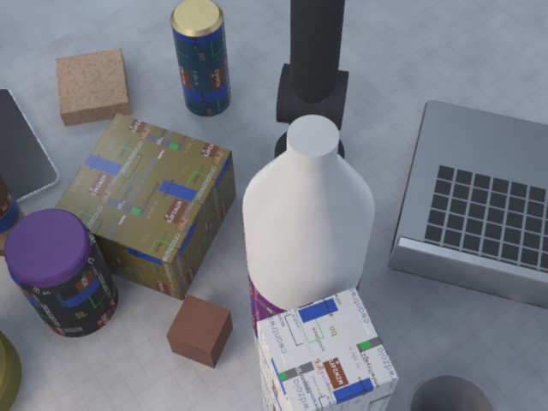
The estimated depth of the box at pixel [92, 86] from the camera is 31.6 in.
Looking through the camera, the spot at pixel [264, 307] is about 21.4 in away.
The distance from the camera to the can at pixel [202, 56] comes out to 28.5 in.
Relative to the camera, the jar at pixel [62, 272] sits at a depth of 22.6 in.
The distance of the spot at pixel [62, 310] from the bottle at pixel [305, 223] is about 11.0 in.
